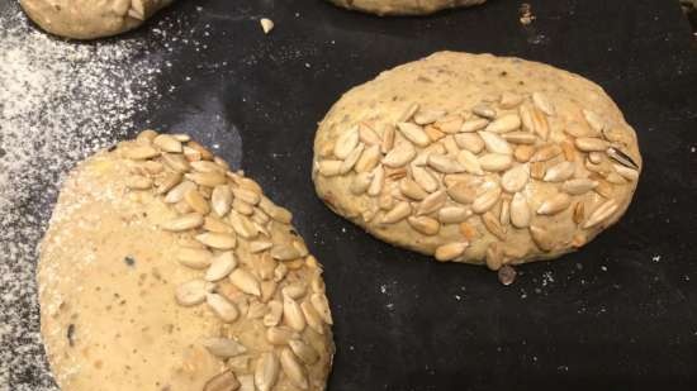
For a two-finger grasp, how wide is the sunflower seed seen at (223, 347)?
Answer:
0.6 cm
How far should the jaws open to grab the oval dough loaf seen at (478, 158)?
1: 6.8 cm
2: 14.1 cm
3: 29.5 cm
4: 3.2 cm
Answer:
1
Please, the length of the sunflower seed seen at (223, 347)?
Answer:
1.3 cm
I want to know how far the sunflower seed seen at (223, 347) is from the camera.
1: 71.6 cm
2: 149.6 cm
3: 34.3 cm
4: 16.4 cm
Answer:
3
